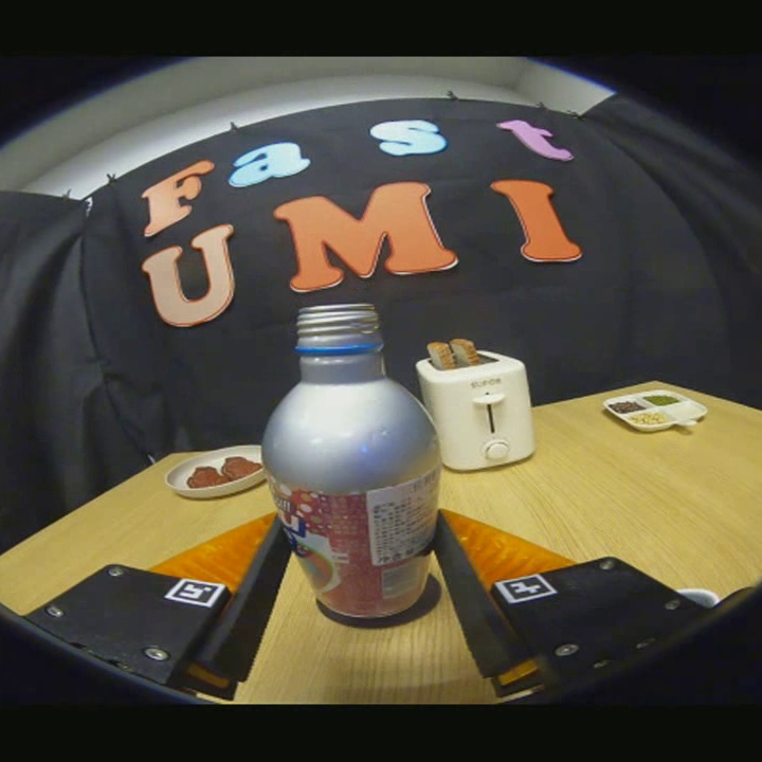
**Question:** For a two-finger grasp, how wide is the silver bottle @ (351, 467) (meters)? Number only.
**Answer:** 0.061

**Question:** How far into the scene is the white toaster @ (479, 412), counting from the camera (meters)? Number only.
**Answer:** 0.432

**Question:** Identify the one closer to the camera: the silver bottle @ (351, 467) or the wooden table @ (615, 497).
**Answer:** silver bottle

